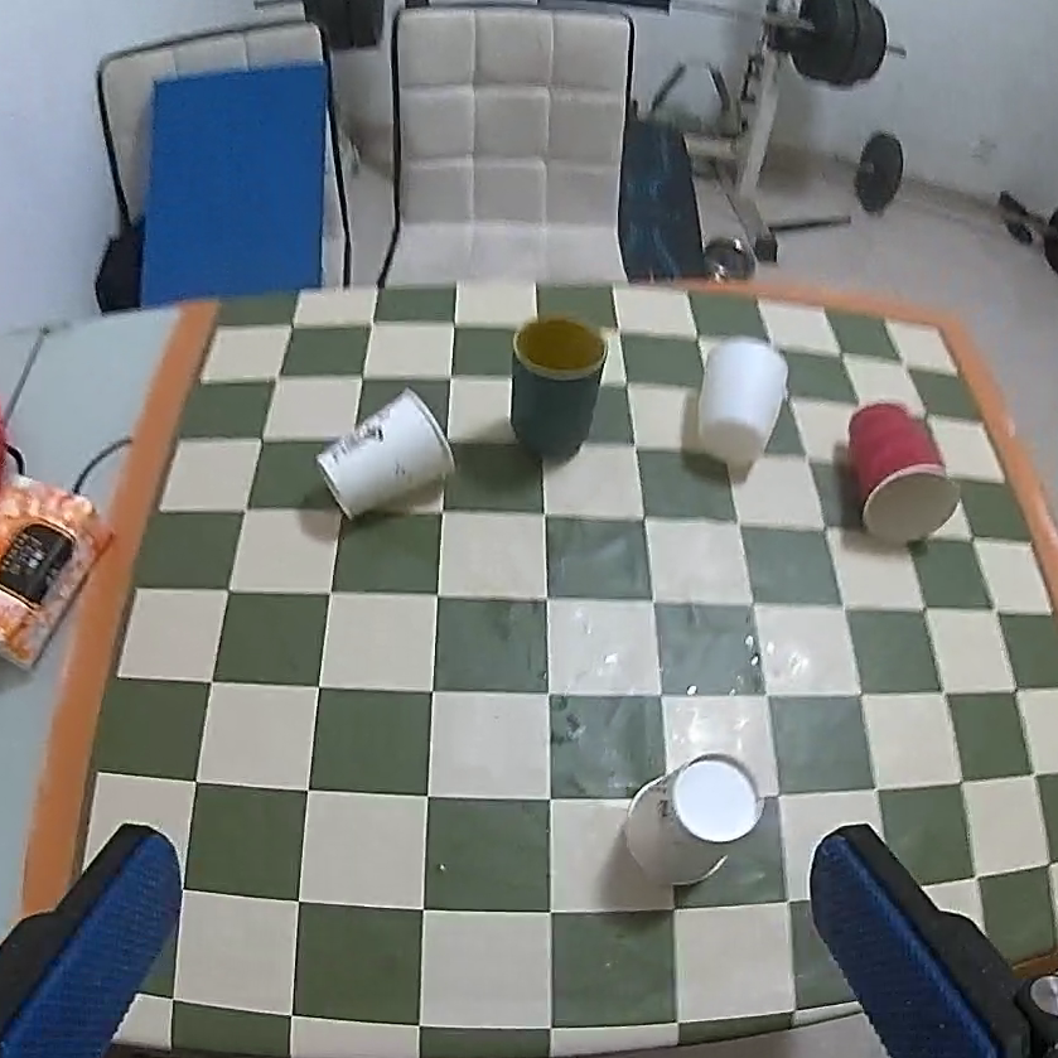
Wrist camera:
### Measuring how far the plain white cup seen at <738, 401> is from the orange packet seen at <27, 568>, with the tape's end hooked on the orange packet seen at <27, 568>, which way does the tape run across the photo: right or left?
Right.

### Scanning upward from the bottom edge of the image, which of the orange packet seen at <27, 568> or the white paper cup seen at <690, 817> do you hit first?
The white paper cup.

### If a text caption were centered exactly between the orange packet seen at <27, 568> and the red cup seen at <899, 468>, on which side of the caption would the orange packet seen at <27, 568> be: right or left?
Left.

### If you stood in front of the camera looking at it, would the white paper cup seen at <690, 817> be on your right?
No.

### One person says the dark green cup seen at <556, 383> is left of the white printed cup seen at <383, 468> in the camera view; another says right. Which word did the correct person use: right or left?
Right.

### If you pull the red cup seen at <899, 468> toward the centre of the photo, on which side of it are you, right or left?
Left.

